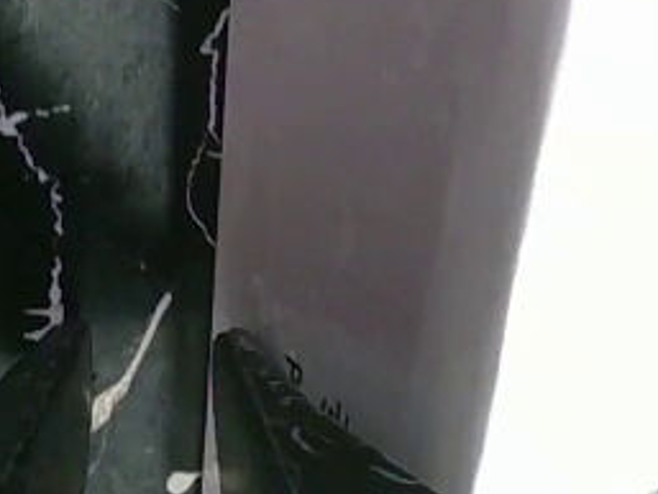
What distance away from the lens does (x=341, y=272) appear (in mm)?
117

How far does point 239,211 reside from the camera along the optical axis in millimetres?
140

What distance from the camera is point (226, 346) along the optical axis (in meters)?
0.133

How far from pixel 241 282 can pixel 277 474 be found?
0.055 metres

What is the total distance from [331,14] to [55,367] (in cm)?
5.3

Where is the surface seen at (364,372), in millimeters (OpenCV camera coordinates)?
(4, 14, 117)

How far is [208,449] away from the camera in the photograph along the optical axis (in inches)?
6.75

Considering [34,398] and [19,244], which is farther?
[19,244]

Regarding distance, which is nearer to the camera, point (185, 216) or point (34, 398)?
point (34, 398)

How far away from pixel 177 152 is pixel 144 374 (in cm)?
3.8

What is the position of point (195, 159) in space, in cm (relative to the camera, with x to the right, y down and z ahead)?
(-2.0, -1.3, 14.5)

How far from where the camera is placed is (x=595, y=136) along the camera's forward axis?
3.79 inches

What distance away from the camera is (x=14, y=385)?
11.0 centimetres

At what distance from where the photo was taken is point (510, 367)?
4.08 inches

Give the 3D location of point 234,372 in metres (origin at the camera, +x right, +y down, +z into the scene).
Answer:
(-0.012, 0.015, 0.122)

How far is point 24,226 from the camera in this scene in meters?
0.135

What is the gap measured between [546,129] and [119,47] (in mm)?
63

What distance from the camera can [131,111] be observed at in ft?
0.446

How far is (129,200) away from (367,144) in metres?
0.047

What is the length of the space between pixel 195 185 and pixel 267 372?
3.9cm
